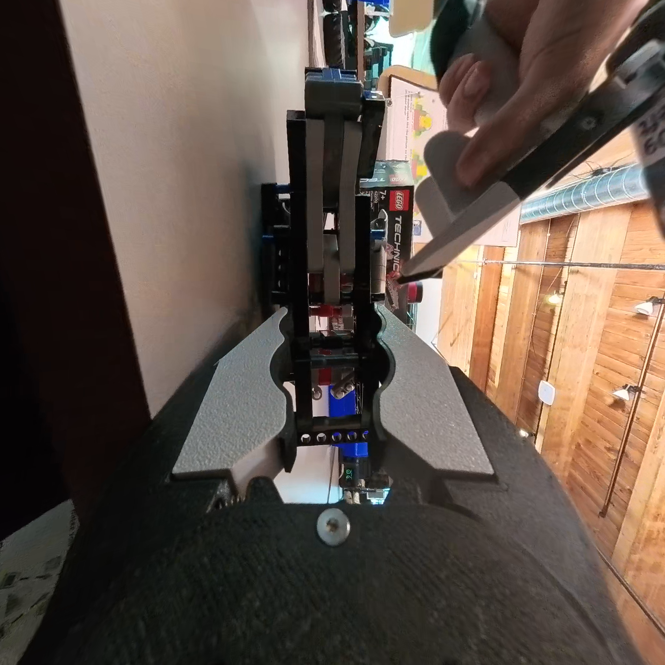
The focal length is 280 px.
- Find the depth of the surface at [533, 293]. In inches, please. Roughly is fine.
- Looks like 168 inches.
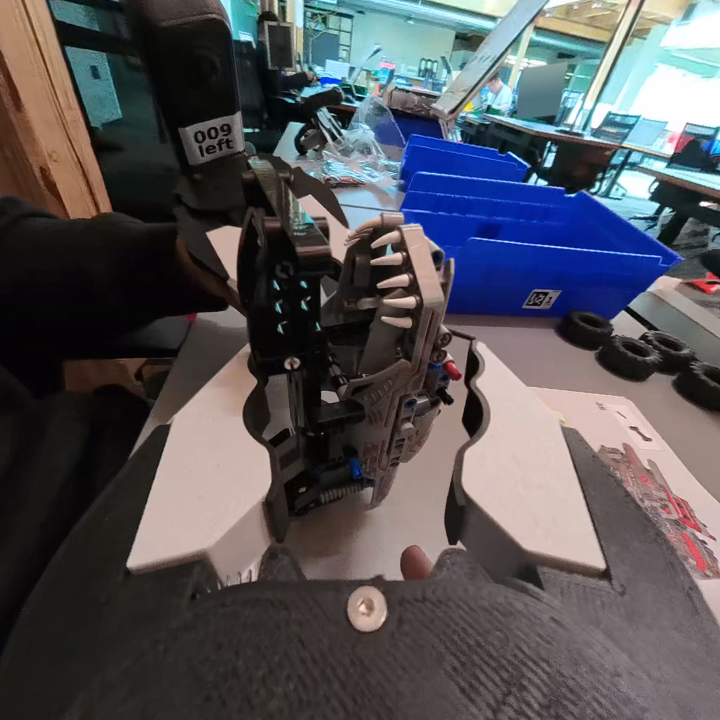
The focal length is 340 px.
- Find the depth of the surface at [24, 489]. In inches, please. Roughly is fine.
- Looks like 7 inches.
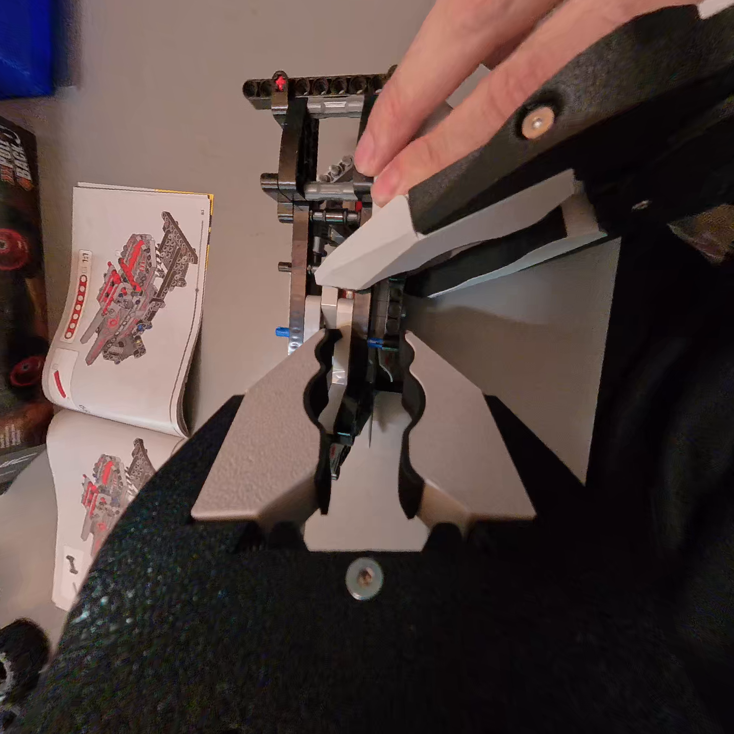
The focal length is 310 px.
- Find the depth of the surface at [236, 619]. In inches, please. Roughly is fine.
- Looks like 2 inches.
